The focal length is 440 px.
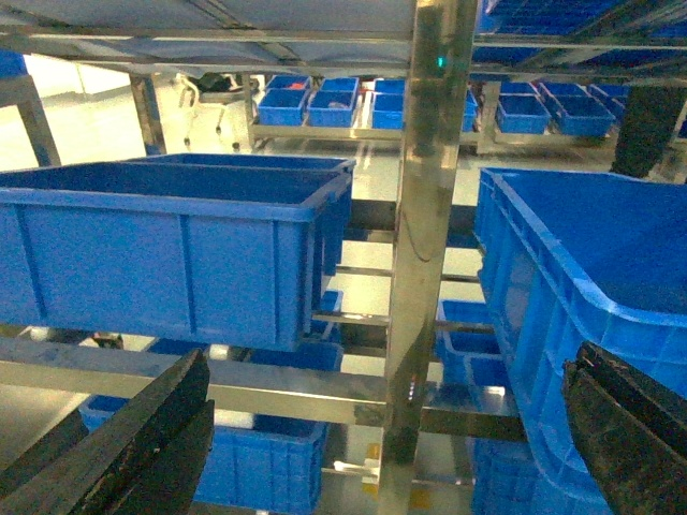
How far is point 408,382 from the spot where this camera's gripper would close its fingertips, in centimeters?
33.6

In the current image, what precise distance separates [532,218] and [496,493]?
0.485 metres

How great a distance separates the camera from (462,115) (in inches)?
11.70

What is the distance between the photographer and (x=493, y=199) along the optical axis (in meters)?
0.626

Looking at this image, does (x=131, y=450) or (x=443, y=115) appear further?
(x=443, y=115)

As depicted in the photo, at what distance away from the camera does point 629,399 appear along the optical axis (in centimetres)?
8.3

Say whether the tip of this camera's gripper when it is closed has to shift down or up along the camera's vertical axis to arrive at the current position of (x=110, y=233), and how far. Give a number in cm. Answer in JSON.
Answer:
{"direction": "up", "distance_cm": 6.1}

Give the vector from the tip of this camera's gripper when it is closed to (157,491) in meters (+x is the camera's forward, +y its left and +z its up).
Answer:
(-0.022, 0.045, -0.018)

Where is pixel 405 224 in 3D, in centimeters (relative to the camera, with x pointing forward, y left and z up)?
(34.1, -3.9, 3.4)

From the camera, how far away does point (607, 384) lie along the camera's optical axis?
0.090m

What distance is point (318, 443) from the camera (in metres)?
0.716

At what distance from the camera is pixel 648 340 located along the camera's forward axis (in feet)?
0.889

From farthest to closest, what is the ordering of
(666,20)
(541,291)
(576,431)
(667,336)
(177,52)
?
(177,52), (666,20), (541,291), (667,336), (576,431)

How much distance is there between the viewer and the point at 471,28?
0.895ft

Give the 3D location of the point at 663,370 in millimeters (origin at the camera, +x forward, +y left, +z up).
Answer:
(278, -197, -66)

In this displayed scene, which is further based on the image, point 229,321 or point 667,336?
point 229,321

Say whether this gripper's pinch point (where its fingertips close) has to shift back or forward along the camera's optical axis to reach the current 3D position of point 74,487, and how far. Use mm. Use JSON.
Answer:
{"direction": "back", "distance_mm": 38}

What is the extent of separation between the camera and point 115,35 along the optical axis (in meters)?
0.559

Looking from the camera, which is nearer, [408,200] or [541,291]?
[408,200]

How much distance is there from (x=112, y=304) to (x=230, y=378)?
174 millimetres

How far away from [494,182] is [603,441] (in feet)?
1.902

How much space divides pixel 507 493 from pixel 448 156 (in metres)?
0.612

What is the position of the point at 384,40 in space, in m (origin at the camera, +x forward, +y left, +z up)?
(0.537, -0.036, 0.283)

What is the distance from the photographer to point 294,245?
456mm

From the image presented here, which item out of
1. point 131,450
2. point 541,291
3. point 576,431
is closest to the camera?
point 131,450

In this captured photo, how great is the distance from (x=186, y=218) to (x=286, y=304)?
13.9 centimetres

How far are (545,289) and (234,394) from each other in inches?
12.85
